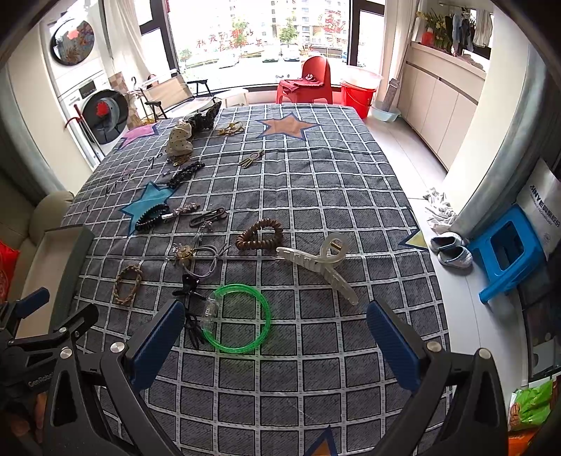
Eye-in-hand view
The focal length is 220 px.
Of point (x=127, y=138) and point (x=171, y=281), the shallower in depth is point (x=171, y=281).
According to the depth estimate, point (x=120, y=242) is 287 mm from the camera.
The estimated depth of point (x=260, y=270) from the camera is 249 mm.
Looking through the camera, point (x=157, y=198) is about 337 mm away.
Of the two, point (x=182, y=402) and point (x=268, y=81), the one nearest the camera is point (x=182, y=402).
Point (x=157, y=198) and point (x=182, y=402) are 320 mm apart.
